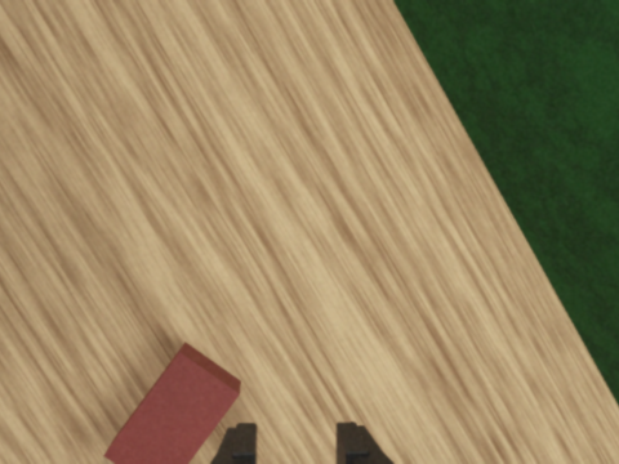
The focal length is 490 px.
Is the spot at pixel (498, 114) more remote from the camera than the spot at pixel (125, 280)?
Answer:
yes
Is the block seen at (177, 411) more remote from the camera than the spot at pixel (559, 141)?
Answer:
no
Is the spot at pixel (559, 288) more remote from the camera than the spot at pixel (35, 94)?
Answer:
yes
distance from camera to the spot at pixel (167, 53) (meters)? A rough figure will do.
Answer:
0.25 m
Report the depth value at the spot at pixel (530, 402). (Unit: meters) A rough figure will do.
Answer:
0.28 m
